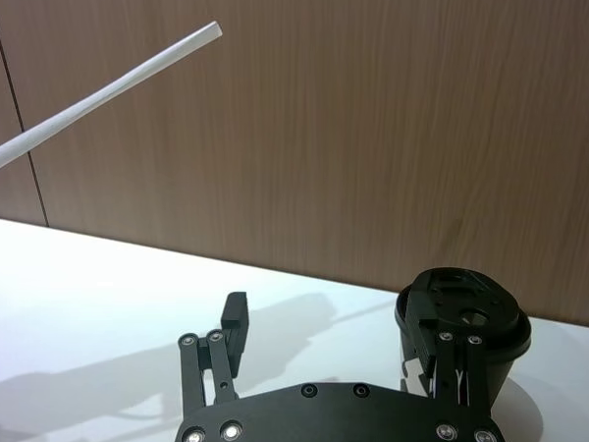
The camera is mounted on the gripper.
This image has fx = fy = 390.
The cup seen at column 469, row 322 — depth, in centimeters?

Roughly 24.2 centimetres.

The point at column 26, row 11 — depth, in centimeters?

Roughly 49.7 centimetres.

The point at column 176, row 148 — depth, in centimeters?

Roughly 50.0 centimetres.

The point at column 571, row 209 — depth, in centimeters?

Roughly 36.8 centimetres.

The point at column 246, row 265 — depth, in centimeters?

Roughly 53.2 centimetres.

